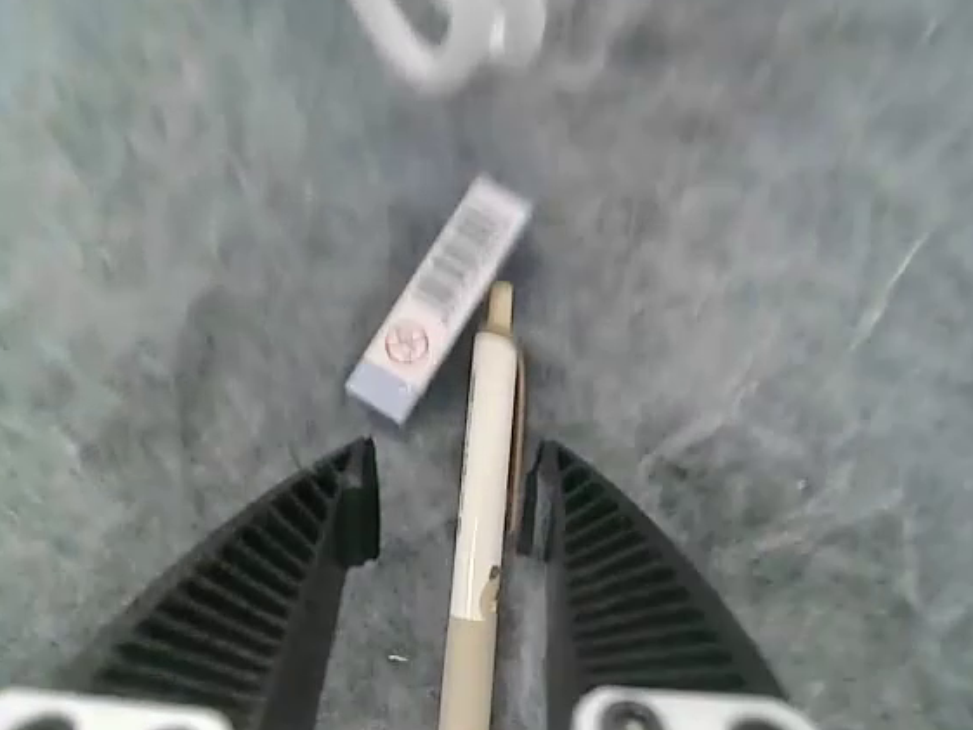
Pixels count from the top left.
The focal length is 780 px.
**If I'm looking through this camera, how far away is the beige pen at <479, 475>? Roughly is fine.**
I'd say 17 centimeters.

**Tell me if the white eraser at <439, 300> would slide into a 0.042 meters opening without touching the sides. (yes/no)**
yes

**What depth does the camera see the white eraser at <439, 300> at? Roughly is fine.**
I'd say 18 centimeters.

